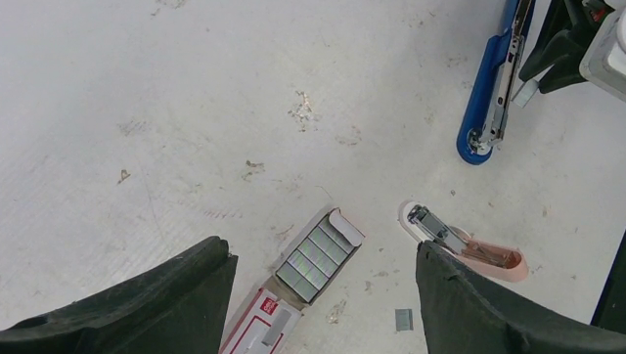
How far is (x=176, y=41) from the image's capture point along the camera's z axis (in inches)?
14.25

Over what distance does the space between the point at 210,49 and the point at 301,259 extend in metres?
0.19

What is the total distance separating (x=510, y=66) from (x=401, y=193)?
0.18m

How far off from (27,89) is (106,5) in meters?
0.09

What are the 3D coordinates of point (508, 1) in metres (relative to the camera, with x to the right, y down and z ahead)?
(0.221, -0.198, 0.473)

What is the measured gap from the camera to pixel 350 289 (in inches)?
13.49

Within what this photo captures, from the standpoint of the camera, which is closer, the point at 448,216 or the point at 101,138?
the point at 101,138

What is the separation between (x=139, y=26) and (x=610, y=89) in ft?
1.12

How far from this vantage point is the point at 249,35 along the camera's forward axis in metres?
0.38

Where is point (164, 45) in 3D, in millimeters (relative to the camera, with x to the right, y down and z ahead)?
(-121, -107, 358)

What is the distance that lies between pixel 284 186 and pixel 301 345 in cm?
12.7

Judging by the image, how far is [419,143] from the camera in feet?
1.31

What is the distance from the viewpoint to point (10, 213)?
0.30m

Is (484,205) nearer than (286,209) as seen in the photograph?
No

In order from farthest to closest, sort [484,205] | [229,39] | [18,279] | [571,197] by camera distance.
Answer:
[571,197]
[484,205]
[229,39]
[18,279]

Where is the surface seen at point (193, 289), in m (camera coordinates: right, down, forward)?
(-0.031, 0.029, 0.109)

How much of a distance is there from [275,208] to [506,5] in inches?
14.17

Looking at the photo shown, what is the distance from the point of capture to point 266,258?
1.089ft

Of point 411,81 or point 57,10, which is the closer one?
point 57,10

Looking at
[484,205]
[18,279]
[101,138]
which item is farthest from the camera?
[484,205]

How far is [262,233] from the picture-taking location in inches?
13.27

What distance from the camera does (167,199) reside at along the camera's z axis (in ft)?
1.07

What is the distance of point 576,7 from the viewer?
0.28 metres
